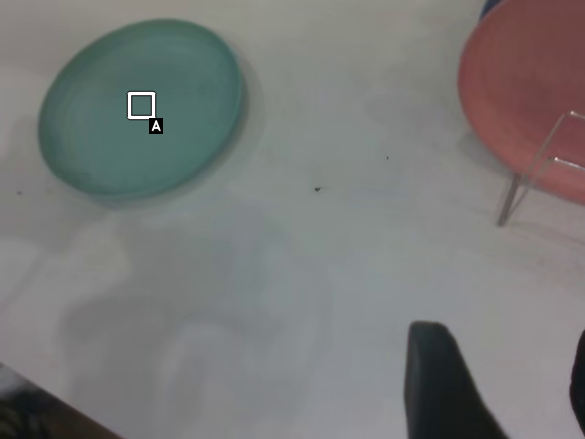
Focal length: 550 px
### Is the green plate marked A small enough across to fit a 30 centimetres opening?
Yes

